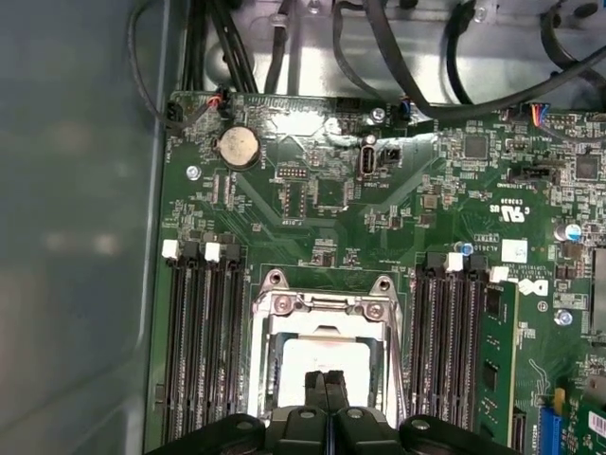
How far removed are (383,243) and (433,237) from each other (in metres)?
0.03

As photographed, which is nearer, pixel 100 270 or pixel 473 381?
pixel 100 270

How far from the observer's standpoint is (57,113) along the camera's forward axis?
11.9cm

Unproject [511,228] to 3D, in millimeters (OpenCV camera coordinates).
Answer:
(110, -2, 195)

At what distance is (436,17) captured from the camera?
0.696ft

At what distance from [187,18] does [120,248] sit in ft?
0.47

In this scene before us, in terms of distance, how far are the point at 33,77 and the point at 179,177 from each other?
93mm

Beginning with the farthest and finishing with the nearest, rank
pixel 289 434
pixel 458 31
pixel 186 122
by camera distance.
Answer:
pixel 458 31, pixel 186 122, pixel 289 434

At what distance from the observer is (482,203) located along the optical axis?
0.642 ft

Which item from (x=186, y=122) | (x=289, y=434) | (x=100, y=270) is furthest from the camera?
(x=186, y=122)

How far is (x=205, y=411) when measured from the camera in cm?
19.3

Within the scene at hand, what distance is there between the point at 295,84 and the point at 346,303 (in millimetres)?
126

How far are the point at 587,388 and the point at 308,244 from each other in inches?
5.75

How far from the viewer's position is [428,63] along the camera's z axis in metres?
0.21

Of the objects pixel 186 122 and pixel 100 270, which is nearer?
pixel 100 270

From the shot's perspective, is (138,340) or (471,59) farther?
(471,59)

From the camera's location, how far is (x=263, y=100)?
0.20 m

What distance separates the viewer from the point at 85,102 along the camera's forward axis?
5.28 inches

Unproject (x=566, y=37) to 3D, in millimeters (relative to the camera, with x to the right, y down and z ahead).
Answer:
(152, -112, 213)

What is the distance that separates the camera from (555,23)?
0.694 feet

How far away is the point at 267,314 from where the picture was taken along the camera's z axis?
0.19 meters

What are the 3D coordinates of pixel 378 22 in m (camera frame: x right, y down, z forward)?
(0.028, -0.076, 0.135)

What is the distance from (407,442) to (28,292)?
119mm
